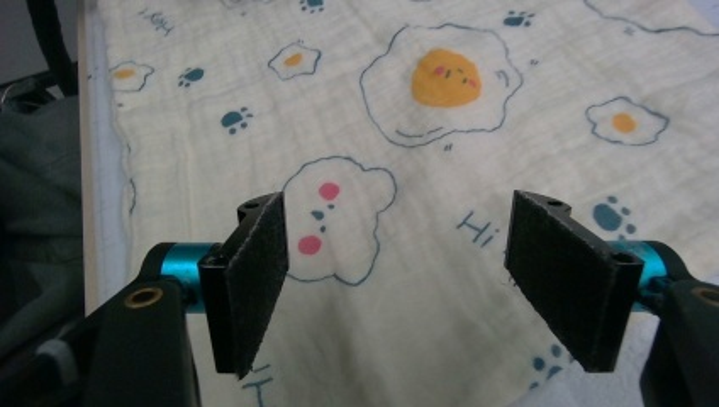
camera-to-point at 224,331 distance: 66 millimetres.
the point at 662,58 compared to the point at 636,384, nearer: The point at 636,384.
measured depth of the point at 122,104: 193 millimetres.
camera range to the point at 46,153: 296 millimetres.
